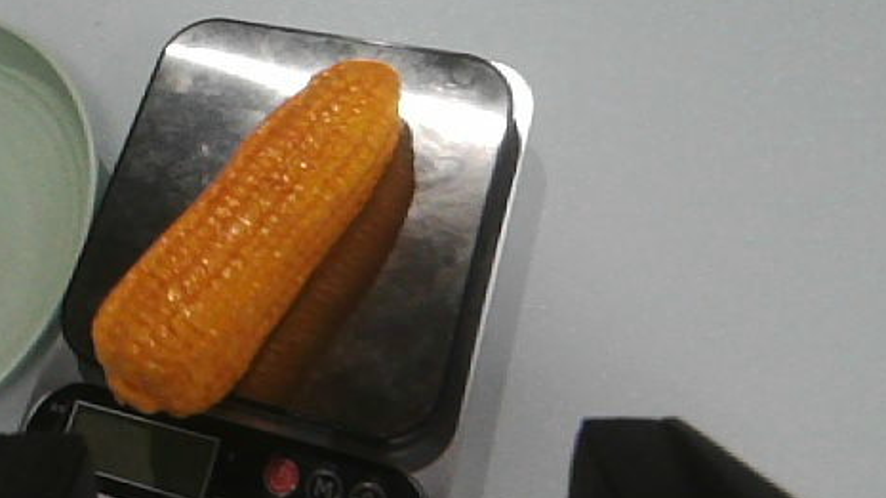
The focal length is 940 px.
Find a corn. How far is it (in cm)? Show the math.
Location: (187, 319)
Opposite edges: (120, 399), (397, 76)
Span in pixels = √((397 − 120)² + (399 − 76)²) = 426 px
True span ≈ 13.5 cm
Depth = focal length × true span ÷ span in pixels = 940 × 13.5 ÷ 426 = 29.8 cm
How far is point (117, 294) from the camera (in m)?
0.283
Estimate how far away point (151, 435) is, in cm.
31.5
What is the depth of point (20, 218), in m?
0.378
